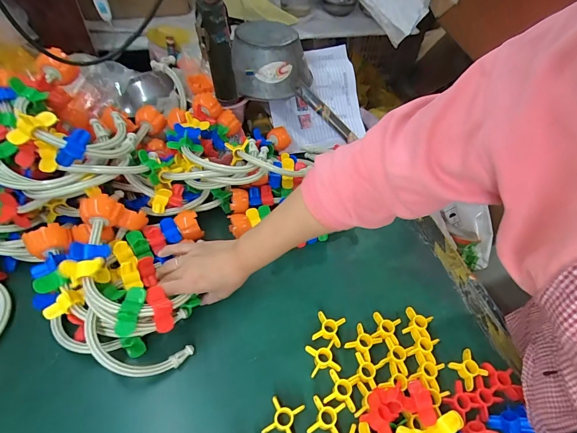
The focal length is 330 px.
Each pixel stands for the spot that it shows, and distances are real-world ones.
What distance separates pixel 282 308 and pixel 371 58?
1.38m

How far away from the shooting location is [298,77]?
699 mm

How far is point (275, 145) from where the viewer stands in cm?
68.9

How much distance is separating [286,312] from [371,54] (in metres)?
1.39

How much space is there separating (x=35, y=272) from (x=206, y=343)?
228mm

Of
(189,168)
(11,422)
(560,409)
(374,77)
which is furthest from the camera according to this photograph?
(374,77)

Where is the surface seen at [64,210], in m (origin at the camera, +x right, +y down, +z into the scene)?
(-0.323, -0.009, 0.532)

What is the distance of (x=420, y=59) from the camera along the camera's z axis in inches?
65.21

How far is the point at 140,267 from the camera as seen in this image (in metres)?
0.49

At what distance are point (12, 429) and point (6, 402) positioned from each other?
1.36 inches

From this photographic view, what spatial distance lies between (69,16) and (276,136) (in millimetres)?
429

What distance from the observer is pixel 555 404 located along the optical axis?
329mm

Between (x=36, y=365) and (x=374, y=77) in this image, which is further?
(x=374, y=77)

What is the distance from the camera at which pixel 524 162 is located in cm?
20.8

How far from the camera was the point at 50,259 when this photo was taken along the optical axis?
0.46m

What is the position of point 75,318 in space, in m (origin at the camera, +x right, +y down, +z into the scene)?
(-0.256, 0.124, 0.442)

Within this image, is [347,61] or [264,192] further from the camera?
[347,61]

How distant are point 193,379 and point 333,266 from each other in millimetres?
257

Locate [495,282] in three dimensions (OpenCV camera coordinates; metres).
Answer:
(0.865, 0.274, 1.299)

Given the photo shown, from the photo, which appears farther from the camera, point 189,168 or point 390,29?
point 390,29

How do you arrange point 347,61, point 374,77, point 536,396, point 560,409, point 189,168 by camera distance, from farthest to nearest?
point 374,77
point 347,61
point 189,168
point 536,396
point 560,409

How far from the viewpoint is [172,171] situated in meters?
0.57

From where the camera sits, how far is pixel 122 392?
1.444 feet
